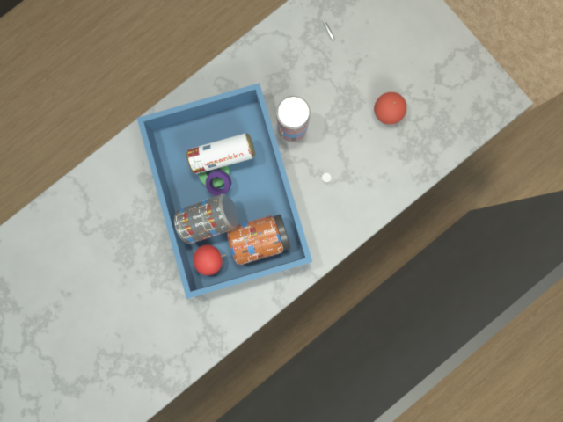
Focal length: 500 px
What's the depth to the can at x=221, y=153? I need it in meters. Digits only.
0.998
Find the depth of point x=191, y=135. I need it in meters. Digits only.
1.079
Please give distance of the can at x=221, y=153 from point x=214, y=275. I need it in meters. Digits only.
0.260
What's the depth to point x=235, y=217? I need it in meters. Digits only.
0.994
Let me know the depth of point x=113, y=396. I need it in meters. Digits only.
1.037
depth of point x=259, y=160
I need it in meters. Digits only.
1.074
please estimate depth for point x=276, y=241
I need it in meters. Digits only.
0.983
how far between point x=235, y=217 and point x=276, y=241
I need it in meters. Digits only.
0.096
